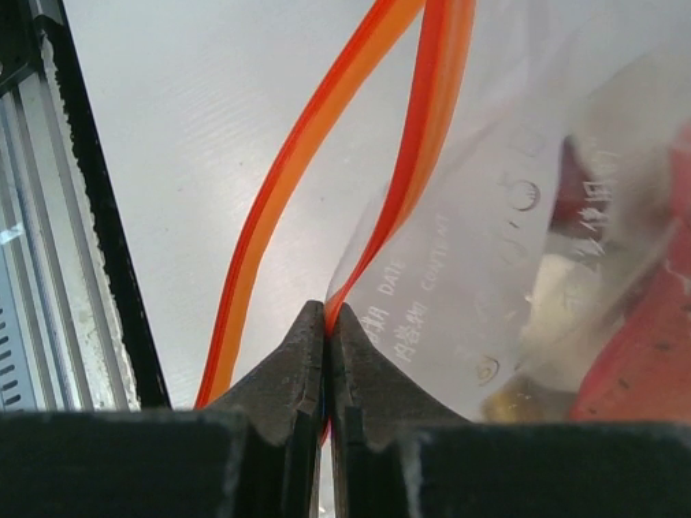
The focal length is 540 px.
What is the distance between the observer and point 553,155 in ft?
0.853

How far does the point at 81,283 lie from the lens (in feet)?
1.212

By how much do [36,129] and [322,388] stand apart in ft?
1.334

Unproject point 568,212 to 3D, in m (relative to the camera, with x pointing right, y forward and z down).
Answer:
(0.105, 0.253, -0.022)

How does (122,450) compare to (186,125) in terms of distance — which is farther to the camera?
(186,125)

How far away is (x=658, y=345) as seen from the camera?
22.6 centimetres

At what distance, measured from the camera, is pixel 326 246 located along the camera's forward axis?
304mm

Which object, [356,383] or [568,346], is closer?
[356,383]

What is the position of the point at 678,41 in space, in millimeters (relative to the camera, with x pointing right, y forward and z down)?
(154, 247, -101)

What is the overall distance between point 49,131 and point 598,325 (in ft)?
1.276

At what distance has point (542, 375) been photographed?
0.245 meters

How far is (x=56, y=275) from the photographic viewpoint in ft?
1.242

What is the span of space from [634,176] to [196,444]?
0.255m

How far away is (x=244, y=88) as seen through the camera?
0.332 metres

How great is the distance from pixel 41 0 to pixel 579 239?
42.6 cm

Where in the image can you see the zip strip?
(438, 74)

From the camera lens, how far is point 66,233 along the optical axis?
0.378 metres

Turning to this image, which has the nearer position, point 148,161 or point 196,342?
point 196,342
